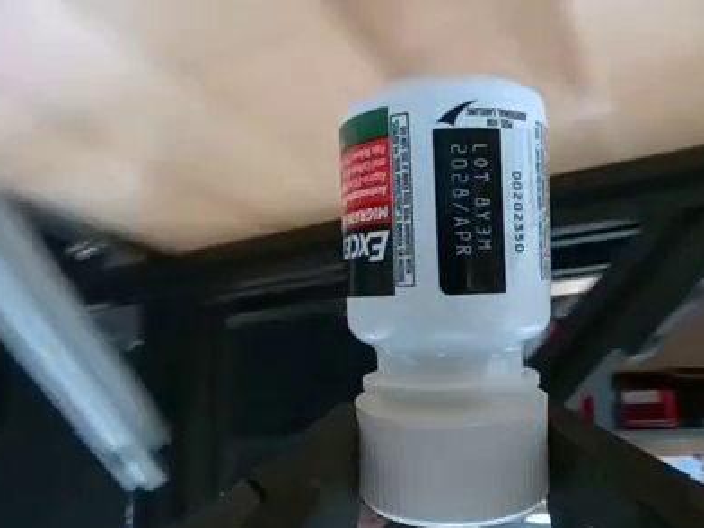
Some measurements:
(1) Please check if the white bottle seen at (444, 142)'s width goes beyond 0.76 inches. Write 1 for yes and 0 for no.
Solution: 1
